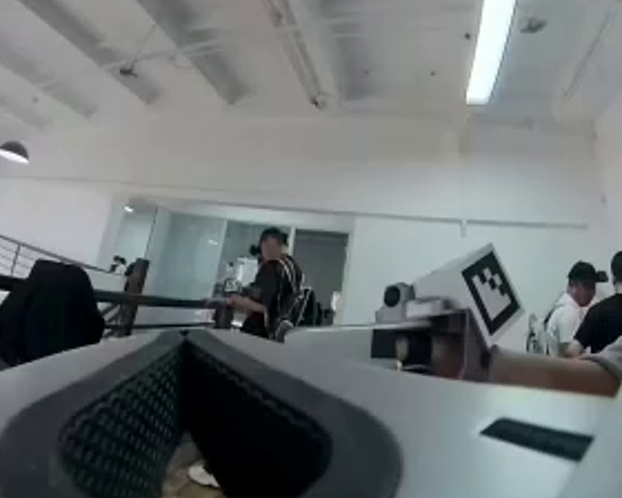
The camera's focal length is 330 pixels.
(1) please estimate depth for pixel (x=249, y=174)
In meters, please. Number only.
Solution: 3.686
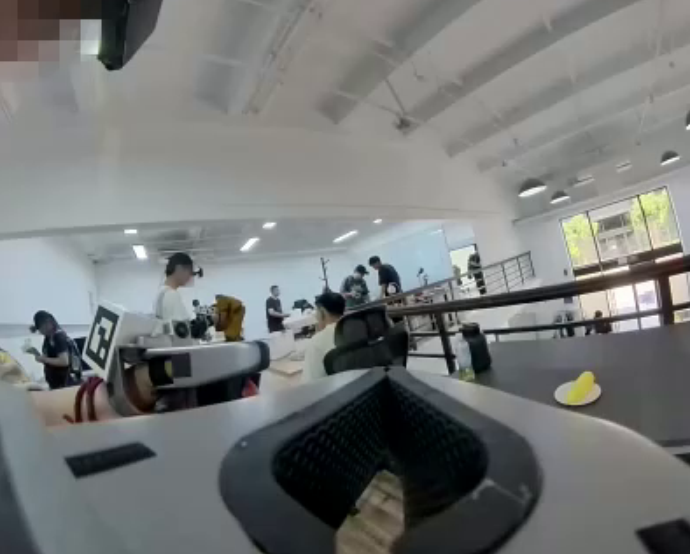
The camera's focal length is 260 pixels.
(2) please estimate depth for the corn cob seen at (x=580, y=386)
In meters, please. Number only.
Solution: 0.659
